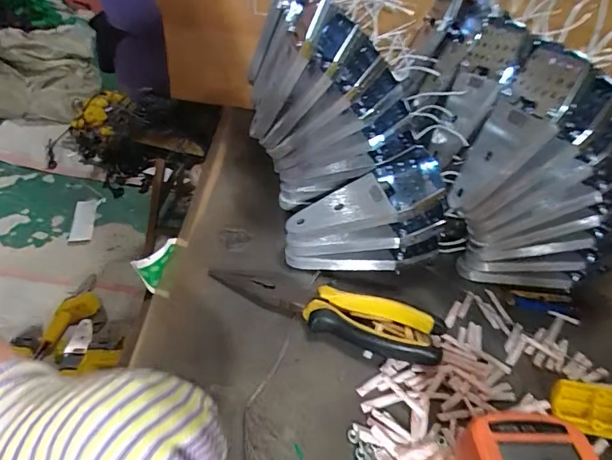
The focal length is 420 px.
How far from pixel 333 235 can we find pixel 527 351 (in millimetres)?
184

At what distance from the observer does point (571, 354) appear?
344 millimetres

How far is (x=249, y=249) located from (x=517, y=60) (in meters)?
0.28

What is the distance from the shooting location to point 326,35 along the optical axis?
344 millimetres

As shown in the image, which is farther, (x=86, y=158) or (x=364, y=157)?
(x=86, y=158)

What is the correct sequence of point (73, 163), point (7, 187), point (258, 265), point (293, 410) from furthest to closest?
point (73, 163), point (7, 187), point (258, 265), point (293, 410)

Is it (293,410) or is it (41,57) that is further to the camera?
(41,57)

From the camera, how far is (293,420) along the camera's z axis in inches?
10.96

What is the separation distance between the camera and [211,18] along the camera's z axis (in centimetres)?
53.2

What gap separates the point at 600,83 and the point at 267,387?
31.1 cm

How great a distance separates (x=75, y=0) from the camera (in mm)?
2354

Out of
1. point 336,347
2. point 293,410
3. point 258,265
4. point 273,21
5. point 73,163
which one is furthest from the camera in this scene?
point 73,163

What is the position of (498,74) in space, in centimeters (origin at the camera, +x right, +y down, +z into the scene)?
(16.2, -13.0, 35.1)

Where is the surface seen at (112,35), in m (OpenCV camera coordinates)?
(-0.433, -0.436, 0.937)

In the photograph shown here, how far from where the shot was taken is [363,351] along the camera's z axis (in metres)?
0.32

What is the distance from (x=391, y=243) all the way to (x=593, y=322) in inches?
7.89

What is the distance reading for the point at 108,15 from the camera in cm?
90.9

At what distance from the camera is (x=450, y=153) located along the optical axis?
0.39 m

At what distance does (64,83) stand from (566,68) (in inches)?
82.51

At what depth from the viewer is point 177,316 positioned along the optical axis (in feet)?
1.07

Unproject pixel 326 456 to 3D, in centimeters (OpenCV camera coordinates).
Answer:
(1.3, 14.2, 26.3)

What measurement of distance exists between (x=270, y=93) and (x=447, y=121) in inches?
6.89

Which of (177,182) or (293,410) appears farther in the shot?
(177,182)
